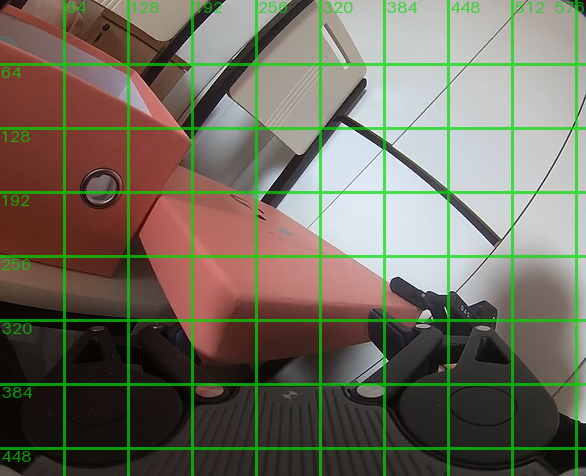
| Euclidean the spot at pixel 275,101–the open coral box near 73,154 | 20.0 inches |
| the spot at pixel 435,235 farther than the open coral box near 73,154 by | 16.1 inches |
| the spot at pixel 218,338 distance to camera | 3.9 inches |
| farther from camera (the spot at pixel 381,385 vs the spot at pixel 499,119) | the spot at pixel 499,119 |
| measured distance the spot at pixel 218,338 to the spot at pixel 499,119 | 28.5 inches |
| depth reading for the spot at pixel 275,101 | 20.9 inches |
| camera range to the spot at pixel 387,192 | 22.9 inches |
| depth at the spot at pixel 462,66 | 20.6 inches |
